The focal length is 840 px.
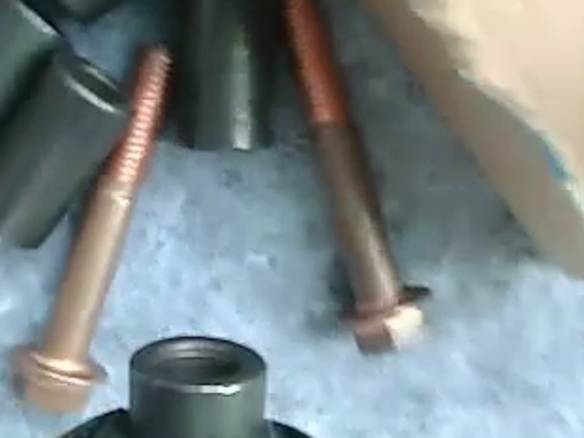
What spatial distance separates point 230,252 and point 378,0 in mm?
58

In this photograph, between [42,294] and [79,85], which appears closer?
[79,85]

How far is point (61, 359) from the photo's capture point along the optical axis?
0.164m

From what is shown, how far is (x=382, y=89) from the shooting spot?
174 mm

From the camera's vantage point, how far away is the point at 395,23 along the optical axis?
153 millimetres

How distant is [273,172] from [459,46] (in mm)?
60

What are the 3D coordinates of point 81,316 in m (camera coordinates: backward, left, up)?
(-0.164, 0.042, -0.019)

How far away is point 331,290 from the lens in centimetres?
18.0

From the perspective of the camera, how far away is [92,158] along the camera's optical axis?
0.154 meters

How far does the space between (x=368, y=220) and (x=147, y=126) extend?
4.7cm

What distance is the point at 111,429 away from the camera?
11.6 centimetres

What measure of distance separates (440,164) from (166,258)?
0.060 meters

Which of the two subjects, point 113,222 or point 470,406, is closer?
point 113,222

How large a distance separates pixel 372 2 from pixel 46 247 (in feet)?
0.264

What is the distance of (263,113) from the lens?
0.528 feet

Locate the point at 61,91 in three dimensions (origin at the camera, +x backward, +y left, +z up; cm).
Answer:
(-15.0, 4.1, 2.3)

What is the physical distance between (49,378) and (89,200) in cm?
3.7

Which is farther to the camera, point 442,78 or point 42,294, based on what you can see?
point 42,294

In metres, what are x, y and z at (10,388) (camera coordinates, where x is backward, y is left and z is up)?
(-0.176, 0.060, -0.036)

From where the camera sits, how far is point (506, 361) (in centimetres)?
18.7

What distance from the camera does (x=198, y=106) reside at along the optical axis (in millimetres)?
160
